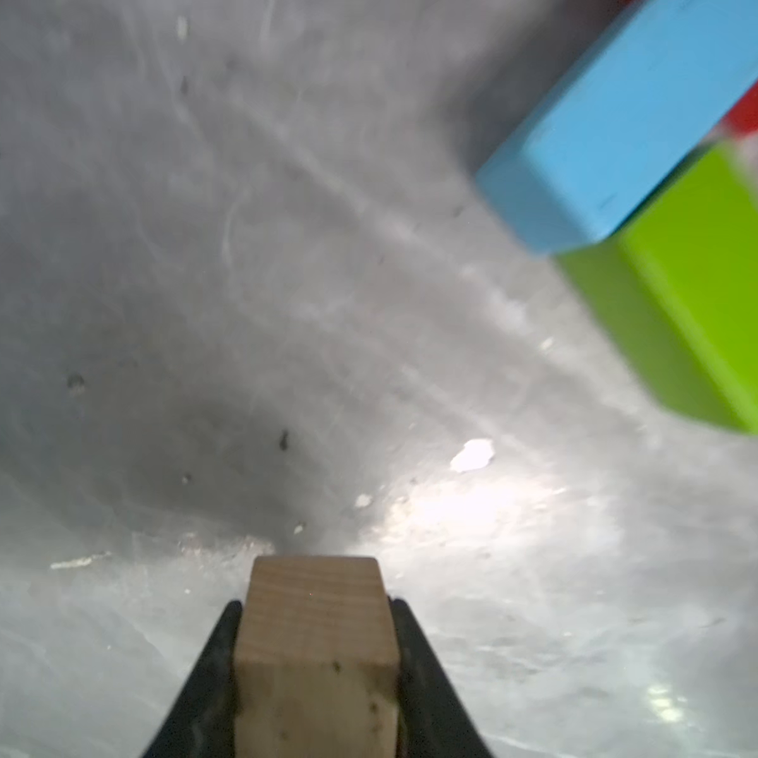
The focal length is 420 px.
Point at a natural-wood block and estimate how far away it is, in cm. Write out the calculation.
Location: (291, 696)
Edges: (234, 657), (398, 657)
Apparent size = 398 - 234 = 164 px
True size ≈ 2.7 cm
Distance = focal length * true size / apparent size = 420 * 2.7 / 164 = 6.9 cm
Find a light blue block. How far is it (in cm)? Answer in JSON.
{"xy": [670, 67], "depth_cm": 8.7}
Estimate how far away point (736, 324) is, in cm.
9.8
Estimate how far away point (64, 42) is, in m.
0.11
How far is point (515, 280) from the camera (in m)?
0.12
